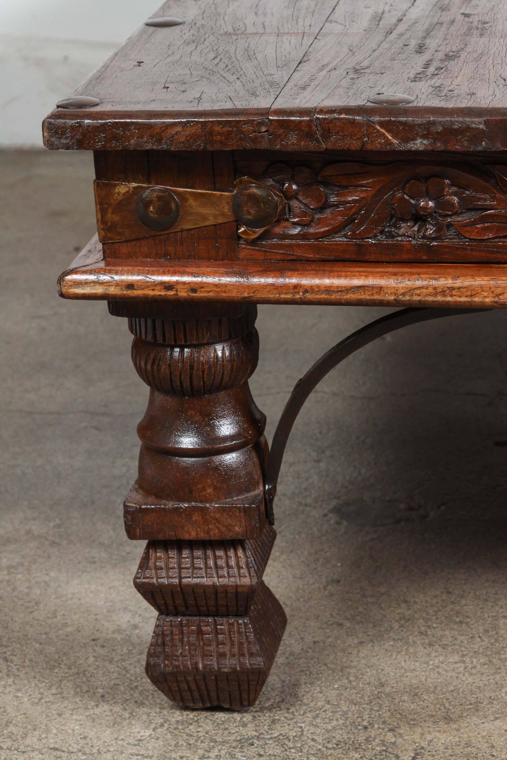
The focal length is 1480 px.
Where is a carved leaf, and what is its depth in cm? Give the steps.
Position in the image: (315, 226)
Opposite edges: (262, 237), (360, 207)
Size in the image = sqrt((360 - 262)^2 + (237 - 207)^2) = 102 px
Real size ≈ 6.7 cm
Distance from the camera = focal length * real size / size in the image = 1480 * 6.7 / 102 = 97.2 cm
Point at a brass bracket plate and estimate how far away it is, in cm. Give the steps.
Position in the image: (182, 209)
Opposite edges: (96, 211), (283, 206)
Size in the image = sqrt((283 - 96)^2 + (211 - 206)^2) = 187 px
Real size ≈ 12.3 cm
Distance from the camera = focal length * real size / size in the image = 1480 * 12.3 / 187 = 97.3 cm
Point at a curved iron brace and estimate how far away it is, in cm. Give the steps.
Position in the image: (329, 366)
Opposite edges: (264, 492), (410, 308)
Size in the image = sqrt((410 - 264)^2 + (492 - 308)^2) = 235 px
Real size ≈ 17.3 cm
Distance from the camera = focal length * real size / size in the image = 1480 * 17.3 / 235 = 109.0 cm
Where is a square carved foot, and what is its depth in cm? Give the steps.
Position in the image: (216, 654)
Opposite edges: (150, 680), (284, 628)
Size in the image = sqrt((284 - 150)^2 + (680 - 628)^2) = 144 px
Real size ≈ 10.9 cm
Distance from the camera = focal length * real size / size in the image = 1480 * 10.9 / 144 = 112.0 cm
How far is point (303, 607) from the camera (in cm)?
128.4
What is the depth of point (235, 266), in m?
0.977
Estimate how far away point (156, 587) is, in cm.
109.3
